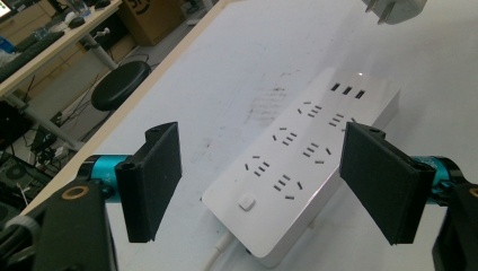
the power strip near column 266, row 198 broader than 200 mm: No.
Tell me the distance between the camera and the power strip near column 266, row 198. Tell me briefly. I'd estimate 211 mm.
